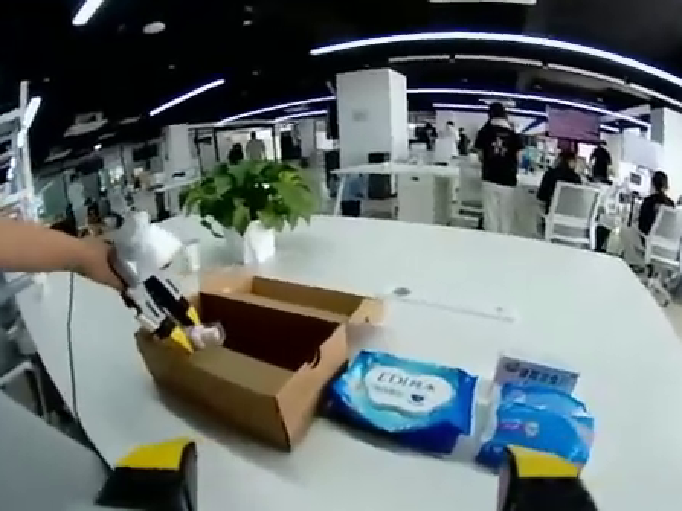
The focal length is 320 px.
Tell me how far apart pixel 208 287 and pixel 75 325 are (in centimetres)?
47.6

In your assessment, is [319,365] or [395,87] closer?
[319,365]

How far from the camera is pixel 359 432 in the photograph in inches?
13.31

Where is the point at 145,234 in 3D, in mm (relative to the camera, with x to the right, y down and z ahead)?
(-224, -31, 321)

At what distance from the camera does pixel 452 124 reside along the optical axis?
19.030 ft

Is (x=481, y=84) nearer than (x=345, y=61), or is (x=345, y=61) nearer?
(x=345, y=61)

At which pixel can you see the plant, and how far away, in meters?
[249,196], 0.805 meters

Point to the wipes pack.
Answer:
[402, 401]

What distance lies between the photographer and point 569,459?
21.5cm

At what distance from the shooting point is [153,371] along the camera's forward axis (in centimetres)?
41.9

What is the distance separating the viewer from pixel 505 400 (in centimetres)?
29.2

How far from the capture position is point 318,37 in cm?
365.3

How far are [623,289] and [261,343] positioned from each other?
2.973 ft

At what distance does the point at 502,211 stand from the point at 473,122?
396.6cm

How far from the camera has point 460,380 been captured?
35.7 cm

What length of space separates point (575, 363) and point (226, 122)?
22.767 feet

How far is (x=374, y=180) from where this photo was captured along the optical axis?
16.285 feet

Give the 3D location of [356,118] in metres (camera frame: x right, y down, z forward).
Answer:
(0.271, -2.581, 5.625)

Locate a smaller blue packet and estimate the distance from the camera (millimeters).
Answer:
(539, 426), 251 millimeters

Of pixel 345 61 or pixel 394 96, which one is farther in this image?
pixel 394 96

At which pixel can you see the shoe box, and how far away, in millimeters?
[257,363], 472 millimeters
